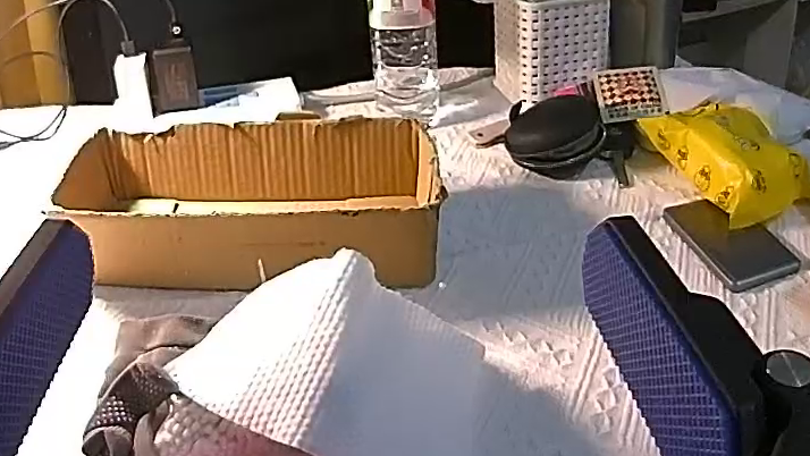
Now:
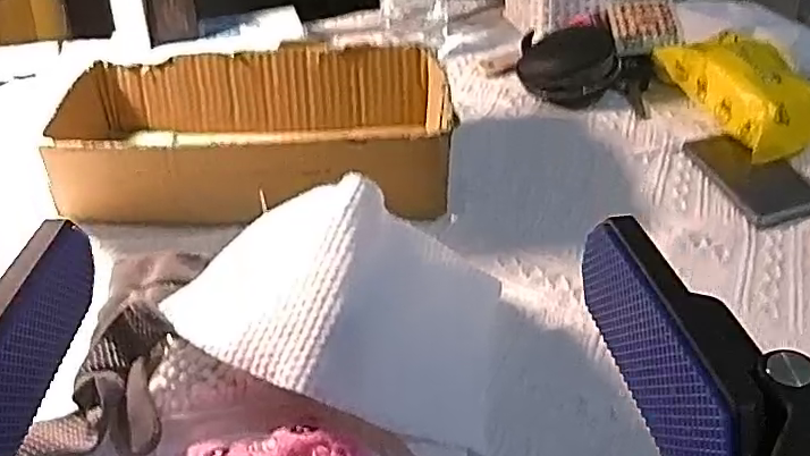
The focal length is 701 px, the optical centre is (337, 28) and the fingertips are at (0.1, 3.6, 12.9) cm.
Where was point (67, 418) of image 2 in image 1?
out of view
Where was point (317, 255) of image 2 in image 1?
[312, 323]
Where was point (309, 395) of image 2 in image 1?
[304, 450]
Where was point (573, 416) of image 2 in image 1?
out of view
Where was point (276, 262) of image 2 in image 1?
[273, 327]
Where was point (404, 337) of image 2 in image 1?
[394, 398]
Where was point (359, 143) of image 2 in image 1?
[352, 214]
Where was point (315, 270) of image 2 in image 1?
[311, 336]
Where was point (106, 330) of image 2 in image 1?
[113, 388]
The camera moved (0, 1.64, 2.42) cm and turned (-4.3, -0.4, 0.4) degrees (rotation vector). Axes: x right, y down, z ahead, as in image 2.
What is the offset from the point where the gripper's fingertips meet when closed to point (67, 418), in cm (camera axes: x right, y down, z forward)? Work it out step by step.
Same point in image 1: out of view, so can't triangulate
Depth by eye ≈ 27.5 cm
Right of the camera ≈ -12.7 cm
Down from the camera ≈ 18.3 cm
From the fingertips = (right, down, depth) - fingertips = (-12.7, 18.3, 27.5) - (0.1, 3.6, 12.9) = (-12.8, 14.7, 14.6) cm
Between the fingers? no
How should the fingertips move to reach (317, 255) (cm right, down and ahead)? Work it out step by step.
Same point in image 1: (312, 323)
Lens distortion: too large to triangulate
Depth by eye ≈ 28.8 cm
Right of the camera ≈ -0.8 cm
Down from the camera ≈ 9.7 cm
From the fingertips = (right, down, depth) - fingertips = (-0.8, 9.7, 28.8) - (0.1, 3.6, 12.9) = (-0.9, 6.1, 15.9) cm
Between the fingers? no
